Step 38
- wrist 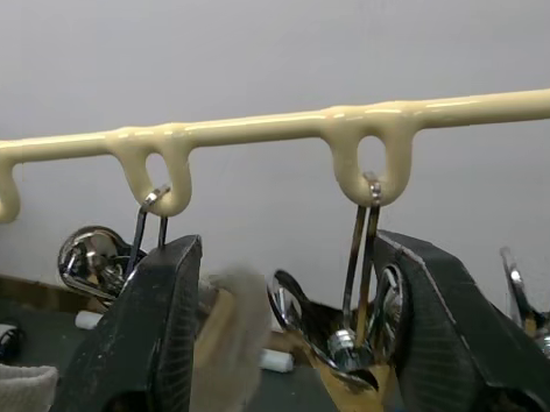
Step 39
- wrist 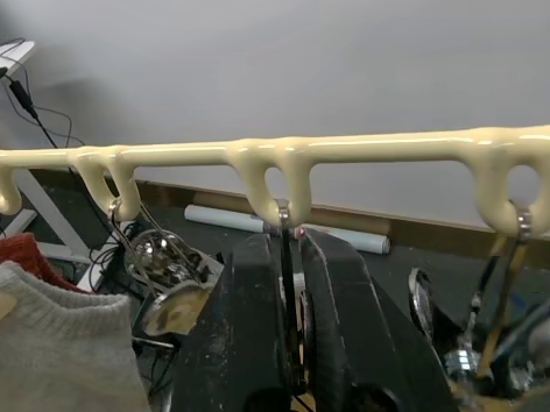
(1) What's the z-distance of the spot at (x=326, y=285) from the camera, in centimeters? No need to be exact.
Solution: 8 centimetres
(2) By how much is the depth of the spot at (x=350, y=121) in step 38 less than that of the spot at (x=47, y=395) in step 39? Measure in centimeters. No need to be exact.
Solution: 8 centimetres
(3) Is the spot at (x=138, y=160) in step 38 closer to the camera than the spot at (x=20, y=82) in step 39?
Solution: Yes
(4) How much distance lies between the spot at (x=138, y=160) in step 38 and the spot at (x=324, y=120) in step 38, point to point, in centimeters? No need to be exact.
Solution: 5 centimetres
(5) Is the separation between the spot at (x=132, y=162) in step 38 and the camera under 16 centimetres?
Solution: Yes
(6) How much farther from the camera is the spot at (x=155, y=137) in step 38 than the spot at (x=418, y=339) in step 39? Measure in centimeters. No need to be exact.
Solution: 4 centimetres
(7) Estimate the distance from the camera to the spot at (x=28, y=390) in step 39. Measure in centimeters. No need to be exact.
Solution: 17 centimetres
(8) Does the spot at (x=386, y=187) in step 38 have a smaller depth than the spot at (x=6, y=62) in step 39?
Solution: Yes
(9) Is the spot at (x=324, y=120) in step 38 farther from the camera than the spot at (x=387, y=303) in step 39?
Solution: Yes
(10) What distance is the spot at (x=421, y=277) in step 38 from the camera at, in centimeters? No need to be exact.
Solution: 8 centimetres
